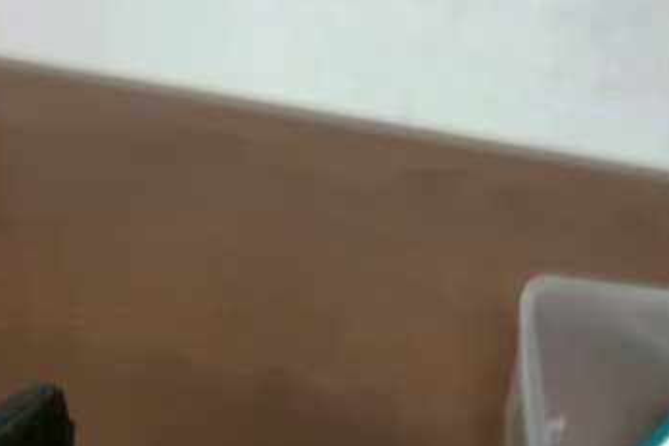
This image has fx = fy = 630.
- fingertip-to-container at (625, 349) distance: 30 cm
